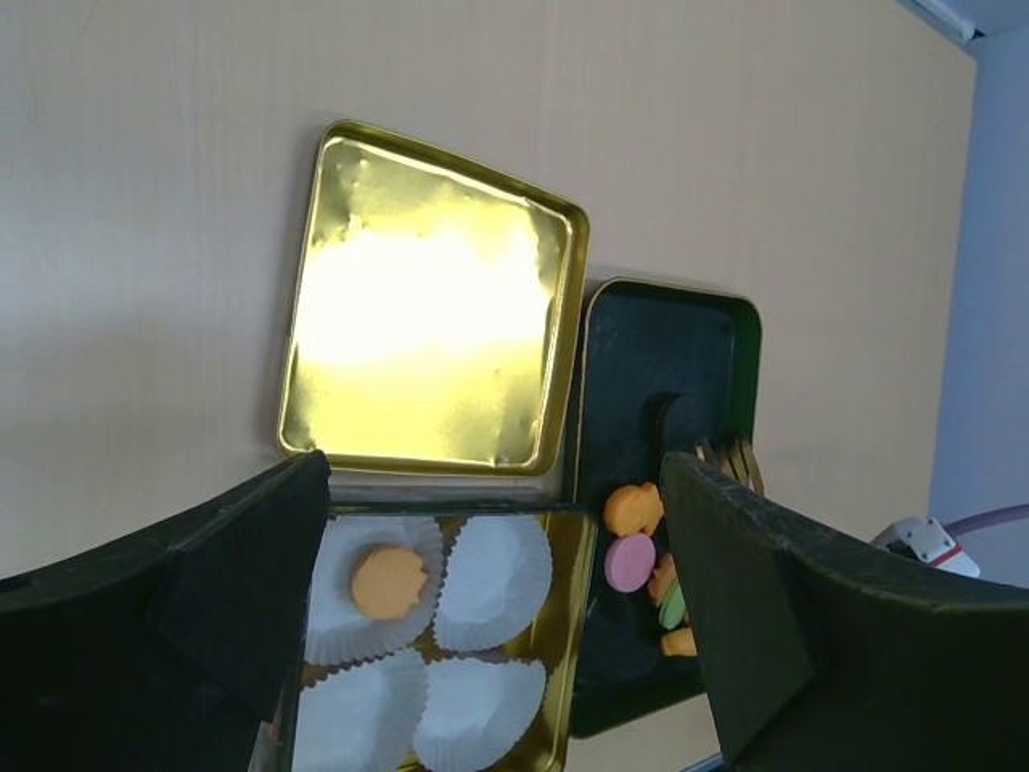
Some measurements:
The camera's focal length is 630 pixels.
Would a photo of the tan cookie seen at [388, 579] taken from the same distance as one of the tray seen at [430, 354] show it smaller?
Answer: yes
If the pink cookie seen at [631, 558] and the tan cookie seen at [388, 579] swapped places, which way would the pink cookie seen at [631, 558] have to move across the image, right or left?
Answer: left
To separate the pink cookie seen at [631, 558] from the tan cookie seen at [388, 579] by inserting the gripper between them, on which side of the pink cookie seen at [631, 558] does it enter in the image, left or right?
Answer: left
